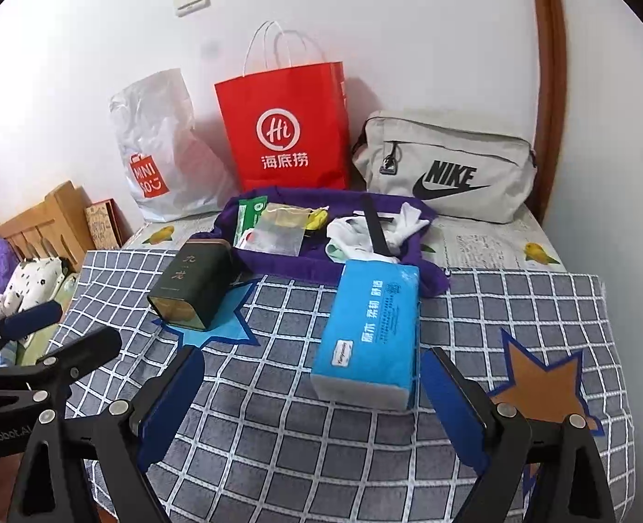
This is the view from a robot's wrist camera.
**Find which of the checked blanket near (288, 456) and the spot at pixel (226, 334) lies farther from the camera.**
The spot at pixel (226, 334)

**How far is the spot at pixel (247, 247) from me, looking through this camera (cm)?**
44.2 cm

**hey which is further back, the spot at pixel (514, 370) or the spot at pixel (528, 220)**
The spot at pixel (528, 220)

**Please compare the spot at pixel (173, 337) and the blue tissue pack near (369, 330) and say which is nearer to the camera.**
The blue tissue pack near (369, 330)

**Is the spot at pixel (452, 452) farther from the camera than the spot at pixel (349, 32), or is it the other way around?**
The spot at pixel (349, 32)

